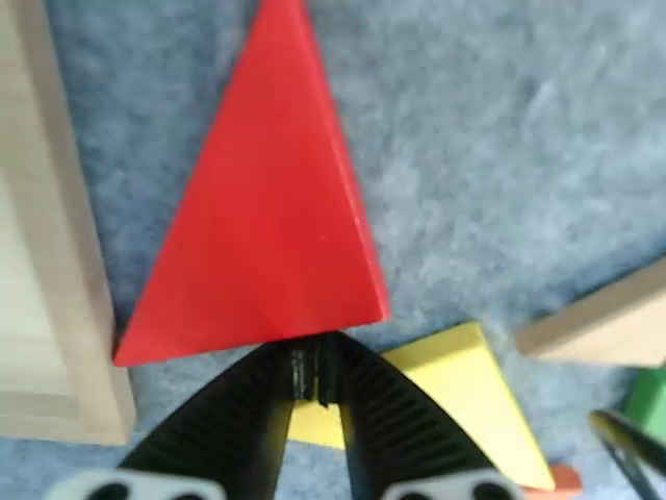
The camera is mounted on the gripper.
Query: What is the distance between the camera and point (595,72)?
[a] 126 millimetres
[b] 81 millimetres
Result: b
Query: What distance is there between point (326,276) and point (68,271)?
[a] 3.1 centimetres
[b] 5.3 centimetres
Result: b
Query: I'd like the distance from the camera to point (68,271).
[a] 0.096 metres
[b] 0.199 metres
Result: a
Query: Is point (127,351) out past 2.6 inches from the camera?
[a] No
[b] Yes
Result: b
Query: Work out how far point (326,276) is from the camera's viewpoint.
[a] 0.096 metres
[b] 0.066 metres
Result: a
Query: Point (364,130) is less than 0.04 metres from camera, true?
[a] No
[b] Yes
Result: a
